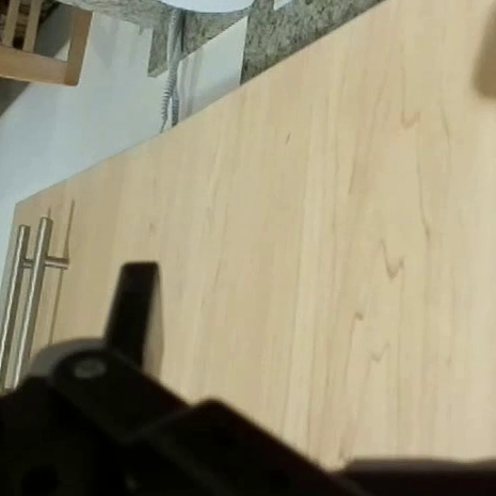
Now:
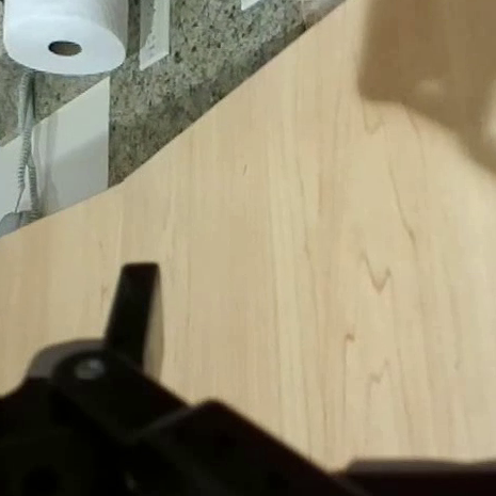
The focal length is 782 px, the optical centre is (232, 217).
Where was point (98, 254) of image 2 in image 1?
[154, 194]
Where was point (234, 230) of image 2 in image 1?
[245, 184]
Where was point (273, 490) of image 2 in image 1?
on the gripper
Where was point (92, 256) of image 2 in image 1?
[150, 195]
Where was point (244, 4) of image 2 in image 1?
out of view
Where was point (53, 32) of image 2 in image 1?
out of view
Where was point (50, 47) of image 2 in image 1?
out of view
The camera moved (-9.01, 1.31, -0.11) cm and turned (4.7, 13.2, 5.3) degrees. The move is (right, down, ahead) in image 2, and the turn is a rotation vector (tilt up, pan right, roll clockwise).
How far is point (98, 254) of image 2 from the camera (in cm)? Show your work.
Same point in image 1: (154, 194)
Lens distortion: small
With the camera's turn undone = (154, 194) rotated by (-4.7, -13.2, -5.3) degrees = (-35, 275)
Shift in x = -35 - 98 = -133 px
Pixels from centre = -35 - 232 = -267 px
Depth = (focal length * move right - pixels from centre * move ahead) / shift = (782 * (-9.01) - (-267) * (-0.11)) / (-133) = (-7045.82 - 29.37) / (-133) = -7075.19 / (-133) = 53.2 cm
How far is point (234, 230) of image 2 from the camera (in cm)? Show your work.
Same point in image 1: (245, 184)
Lens distortion: small
With the camera's turn undone = (245, 184) rotated by (-4.7, -13.2, -5.3) degrees = (62, 256)
Shift in x = 62 - 234 = -172 px
Pixels from centre = 62 - 232 = -170 px
Depth = (focal length * move right - pixels from centre * move ahead) / shift = (782 * (-9.01) - (-170) * (-0.11)) / (-172) = (-7045.82 - 18.7) / (-172) = -7064.52 / (-172) = 41.1 cm
